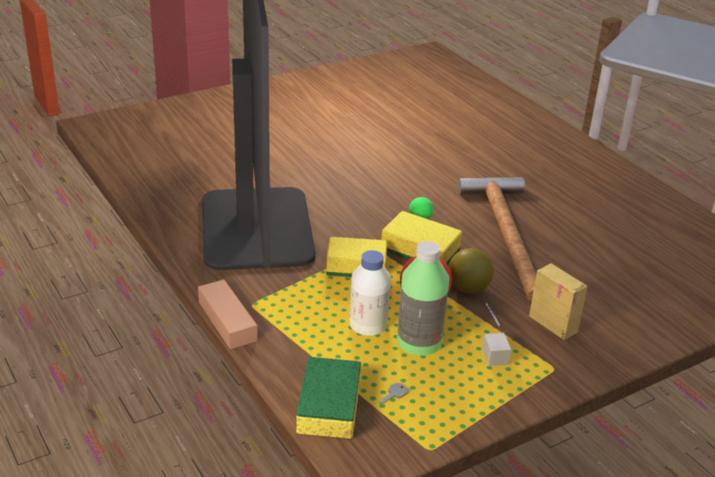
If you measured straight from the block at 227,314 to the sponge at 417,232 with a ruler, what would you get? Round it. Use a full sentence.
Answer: The vector from the block at 227,314 to the sponge at 417,232 has a length of 0.3 metres.
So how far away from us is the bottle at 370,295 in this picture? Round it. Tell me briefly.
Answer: The depth of the bottle at 370,295 is 1.3 metres.
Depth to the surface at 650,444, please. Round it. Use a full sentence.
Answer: Looking through the camera, the surface at 650,444 is about 2.1 metres away.
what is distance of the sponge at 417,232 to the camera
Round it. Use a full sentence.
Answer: The photo places the sponge at 417,232 at a depth of 1.5 metres.
